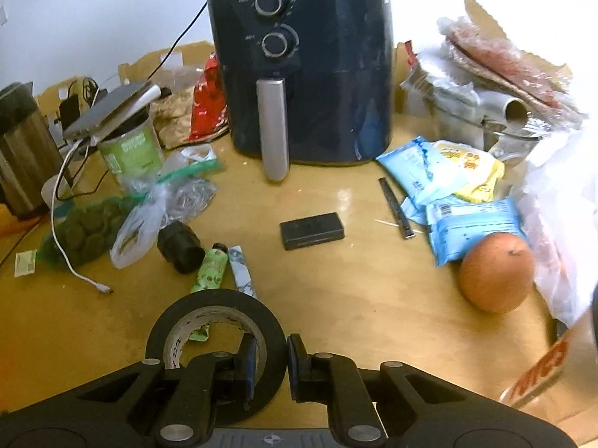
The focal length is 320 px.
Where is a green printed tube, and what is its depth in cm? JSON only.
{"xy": [213, 269], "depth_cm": 32.3}
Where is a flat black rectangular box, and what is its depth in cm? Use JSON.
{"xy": [312, 230], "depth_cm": 35.0}
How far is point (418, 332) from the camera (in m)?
0.268
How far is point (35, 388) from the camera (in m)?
0.272
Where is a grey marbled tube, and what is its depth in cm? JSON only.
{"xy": [242, 273], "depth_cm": 33.0}
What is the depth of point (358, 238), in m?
0.353
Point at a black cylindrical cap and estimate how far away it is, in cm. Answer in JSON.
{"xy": [181, 247], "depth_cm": 32.7}
